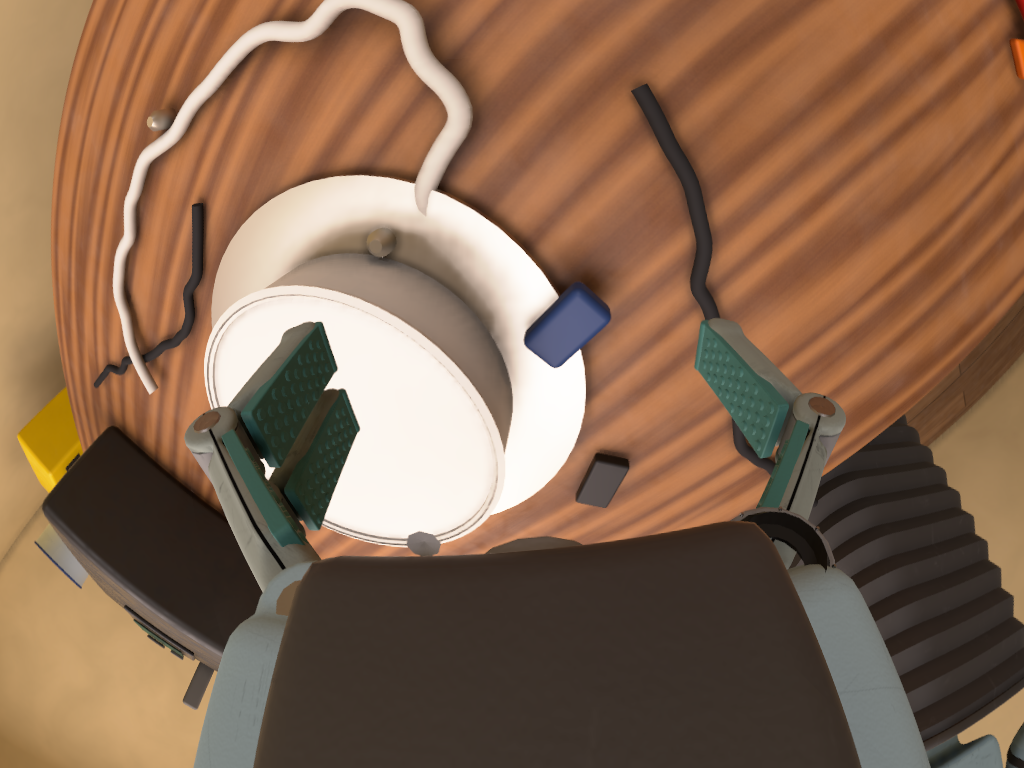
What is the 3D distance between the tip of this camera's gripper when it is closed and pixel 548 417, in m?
0.23

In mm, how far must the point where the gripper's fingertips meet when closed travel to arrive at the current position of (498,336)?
184

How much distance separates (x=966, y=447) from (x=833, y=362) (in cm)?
187.6

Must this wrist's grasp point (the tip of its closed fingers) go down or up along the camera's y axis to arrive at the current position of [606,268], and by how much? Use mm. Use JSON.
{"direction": "up", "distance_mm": 74}

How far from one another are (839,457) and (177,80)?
754 mm

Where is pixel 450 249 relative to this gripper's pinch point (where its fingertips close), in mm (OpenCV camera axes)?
(-45, -86, 146)

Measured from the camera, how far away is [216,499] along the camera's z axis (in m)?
0.57

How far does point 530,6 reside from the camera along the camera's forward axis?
0.18m

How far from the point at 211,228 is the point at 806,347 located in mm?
538

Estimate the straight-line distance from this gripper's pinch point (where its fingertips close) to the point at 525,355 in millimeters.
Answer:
189

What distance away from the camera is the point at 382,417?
282 millimetres

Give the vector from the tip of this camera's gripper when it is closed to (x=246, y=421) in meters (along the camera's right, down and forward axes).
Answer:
(-0.064, 0.017, -0.049)

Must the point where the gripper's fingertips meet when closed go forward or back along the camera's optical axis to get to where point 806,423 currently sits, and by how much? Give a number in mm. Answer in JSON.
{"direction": "back", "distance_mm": 52}

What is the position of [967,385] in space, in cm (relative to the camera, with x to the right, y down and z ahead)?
(195.9, 0.6, 101.1)

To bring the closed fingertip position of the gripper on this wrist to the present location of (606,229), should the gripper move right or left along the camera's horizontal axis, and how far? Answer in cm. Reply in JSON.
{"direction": "right", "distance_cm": 6.3}

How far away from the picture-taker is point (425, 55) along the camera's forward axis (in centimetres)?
19.2

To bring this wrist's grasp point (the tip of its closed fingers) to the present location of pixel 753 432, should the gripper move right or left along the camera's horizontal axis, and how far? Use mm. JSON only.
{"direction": "right", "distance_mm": 63}

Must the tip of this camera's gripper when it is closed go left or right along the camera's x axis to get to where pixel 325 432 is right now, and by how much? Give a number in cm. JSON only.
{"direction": "left", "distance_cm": 6.0}

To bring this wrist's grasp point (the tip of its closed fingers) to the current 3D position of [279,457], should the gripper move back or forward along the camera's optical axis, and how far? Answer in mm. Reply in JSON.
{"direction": "back", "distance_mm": 41}

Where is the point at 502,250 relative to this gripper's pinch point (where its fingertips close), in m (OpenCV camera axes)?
(-0.009, -0.083, 0.143)
